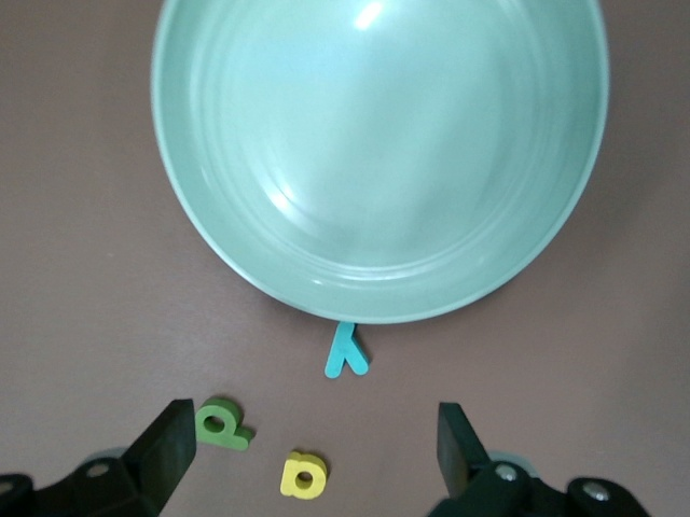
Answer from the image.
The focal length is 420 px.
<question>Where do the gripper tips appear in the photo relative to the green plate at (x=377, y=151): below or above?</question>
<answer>The gripper tips appear below the green plate at (x=377, y=151) in the photo.</answer>
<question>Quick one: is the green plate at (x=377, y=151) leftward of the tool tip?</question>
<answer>No</answer>
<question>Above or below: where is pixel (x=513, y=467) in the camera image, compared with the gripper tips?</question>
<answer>Pixel (x=513, y=467) appears below the gripper tips in the camera image.</answer>
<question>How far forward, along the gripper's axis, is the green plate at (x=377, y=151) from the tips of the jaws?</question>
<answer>5.4 centimetres ahead.</answer>
